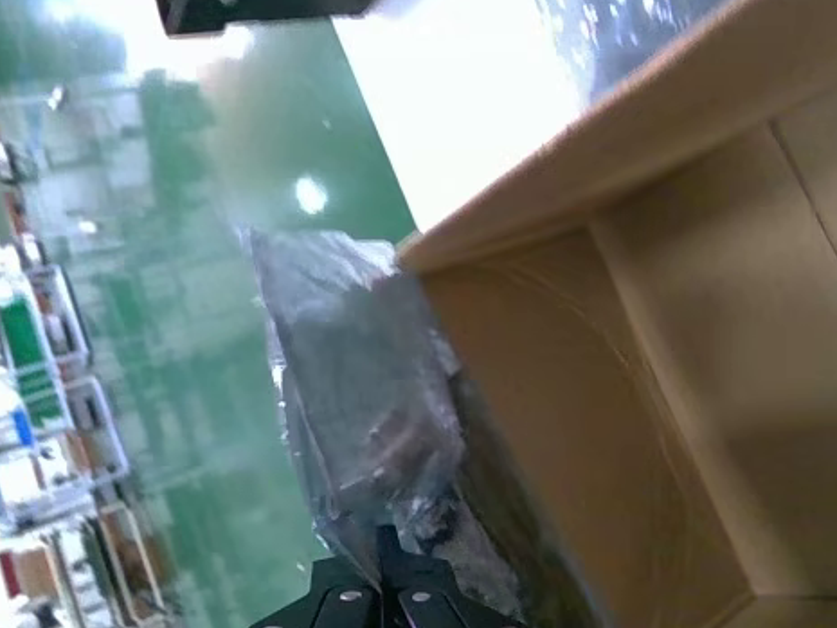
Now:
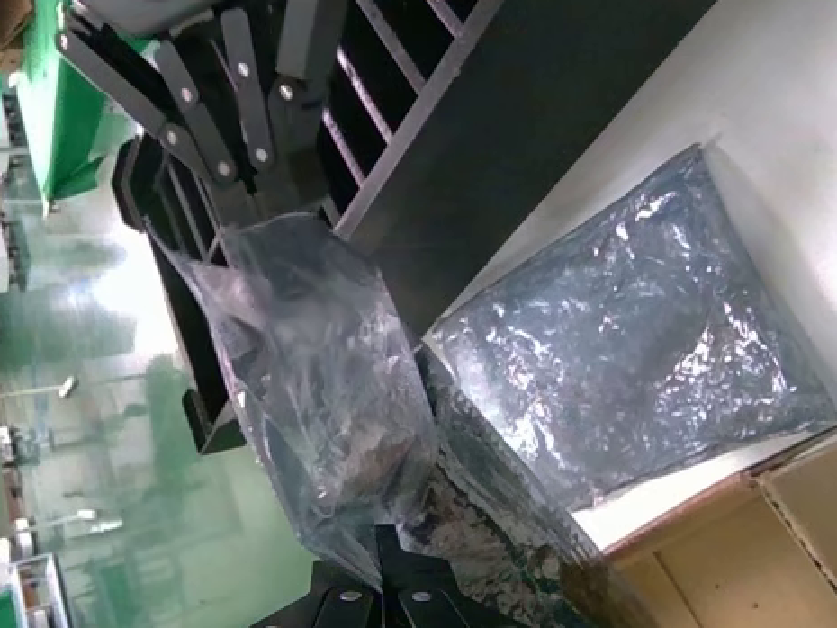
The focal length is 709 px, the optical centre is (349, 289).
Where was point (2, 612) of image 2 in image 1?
[19, 317]
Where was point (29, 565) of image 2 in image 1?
[39, 277]
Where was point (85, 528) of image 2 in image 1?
[89, 243]
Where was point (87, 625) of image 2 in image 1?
[99, 330]
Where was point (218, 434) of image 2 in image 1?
[186, 11]
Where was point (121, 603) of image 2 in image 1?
[129, 313]
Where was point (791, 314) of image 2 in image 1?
out of view
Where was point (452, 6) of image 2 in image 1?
out of view
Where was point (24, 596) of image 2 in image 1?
[37, 304]
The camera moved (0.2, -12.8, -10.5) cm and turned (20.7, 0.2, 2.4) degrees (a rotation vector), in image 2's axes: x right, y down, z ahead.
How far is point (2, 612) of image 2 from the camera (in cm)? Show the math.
In image 1: (19, 317)
Lens distortion: small
Without the rotation = (19, 317) rotated by (-20.7, -0.2, -2.4) degrees = (-6, 606)
Parallax in x = -6 - 2 = -8 px, too small to triangulate
Depth ≈ 551.3 cm
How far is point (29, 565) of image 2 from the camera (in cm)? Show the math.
In image 1: (39, 277)
Lens distortion: small
Without the rotation = (39, 277) rotated by (-20.7, -0.2, -2.4) degrees = (21, 558)
Parallax in x = 21 - 29 = -8 px, too small to triangulate
Depth ≈ 581.7 cm
